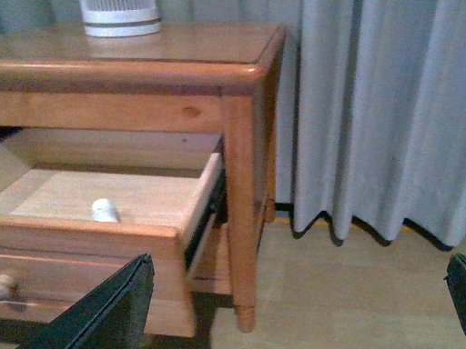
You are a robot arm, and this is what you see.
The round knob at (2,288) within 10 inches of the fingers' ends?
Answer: No
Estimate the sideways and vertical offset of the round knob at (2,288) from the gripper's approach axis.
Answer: 10.8 inches left, 7.8 inches down
